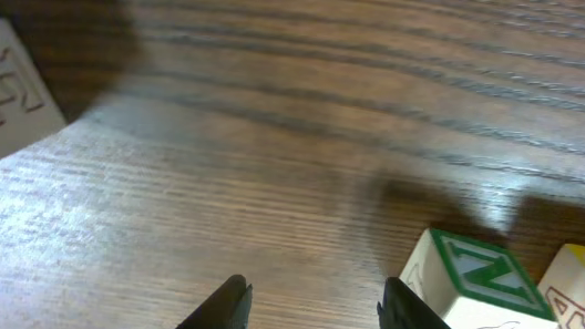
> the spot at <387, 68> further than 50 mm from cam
yes
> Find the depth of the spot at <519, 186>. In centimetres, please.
10.1 cm
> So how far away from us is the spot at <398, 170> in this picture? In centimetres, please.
10.3 cm
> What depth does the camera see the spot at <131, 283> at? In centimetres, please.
13.2 cm
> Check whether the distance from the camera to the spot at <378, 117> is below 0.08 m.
no
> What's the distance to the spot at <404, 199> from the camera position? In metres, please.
0.107 m
